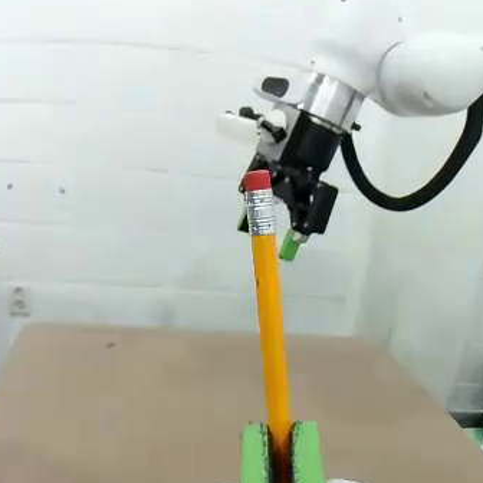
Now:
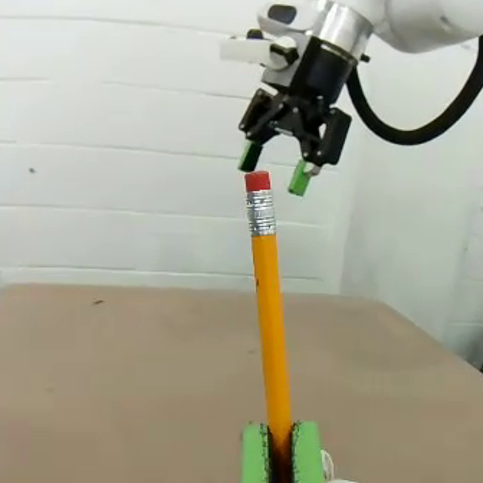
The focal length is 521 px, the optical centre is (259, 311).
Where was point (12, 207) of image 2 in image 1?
[42, 226]
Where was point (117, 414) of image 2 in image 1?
[114, 461]
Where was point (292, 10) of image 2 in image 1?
[285, 83]
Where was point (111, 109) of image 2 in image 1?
[138, 134]
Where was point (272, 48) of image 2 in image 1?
[262, 125]
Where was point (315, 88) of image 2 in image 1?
[305, 160]
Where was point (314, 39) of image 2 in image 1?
[303, 113]
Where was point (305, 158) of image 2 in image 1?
[294, 228]
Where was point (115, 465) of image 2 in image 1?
out of view
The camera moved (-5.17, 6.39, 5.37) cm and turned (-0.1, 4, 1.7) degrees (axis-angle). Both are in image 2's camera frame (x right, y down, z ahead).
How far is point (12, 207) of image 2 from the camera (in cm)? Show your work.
Match in image 1: (42, 226)
Lens distortion: too large to triangulate
Depth ~ 146.0 cm
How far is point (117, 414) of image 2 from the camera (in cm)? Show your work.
Match in image 1: (114, 461)
Lens distortion: too large to triangulate
Depth ~ 41.7 cm
